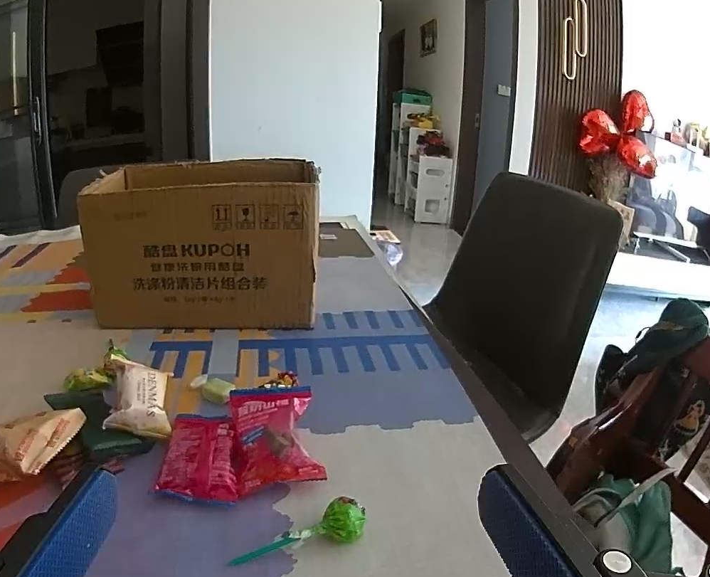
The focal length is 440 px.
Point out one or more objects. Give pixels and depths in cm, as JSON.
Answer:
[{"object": "white packet", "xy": [139, 401], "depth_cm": 26.0}, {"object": "green lollipop", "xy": [342, 521], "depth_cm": 21.0}]

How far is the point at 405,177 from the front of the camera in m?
4.197

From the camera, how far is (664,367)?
0.424 meters

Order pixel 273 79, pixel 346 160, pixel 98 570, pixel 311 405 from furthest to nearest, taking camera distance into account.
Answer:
pixel 346 160, pixel 273 79, pixel 311 405, pixel 98 570

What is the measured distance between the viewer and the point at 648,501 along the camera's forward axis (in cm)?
37.3

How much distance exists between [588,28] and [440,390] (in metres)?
2.818

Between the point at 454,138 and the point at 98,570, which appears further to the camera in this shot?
the point at 454,138

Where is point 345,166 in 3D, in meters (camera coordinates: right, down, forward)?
(-0.028, -0.455, 1.598)

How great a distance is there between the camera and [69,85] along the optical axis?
3.019 metres

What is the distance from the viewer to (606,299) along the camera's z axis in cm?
259.6

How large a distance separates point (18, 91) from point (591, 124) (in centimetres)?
297.0

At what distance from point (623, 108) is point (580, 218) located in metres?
2.373

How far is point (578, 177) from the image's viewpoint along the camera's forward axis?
250.7 centimetres

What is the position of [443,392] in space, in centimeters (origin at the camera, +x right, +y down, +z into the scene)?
(7.7, 8.7, 36.1)

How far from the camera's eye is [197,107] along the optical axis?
140.8 cm

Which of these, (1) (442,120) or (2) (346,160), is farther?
(1) (442,120)

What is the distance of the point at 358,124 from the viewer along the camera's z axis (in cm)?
154.2

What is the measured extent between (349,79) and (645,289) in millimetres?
2412
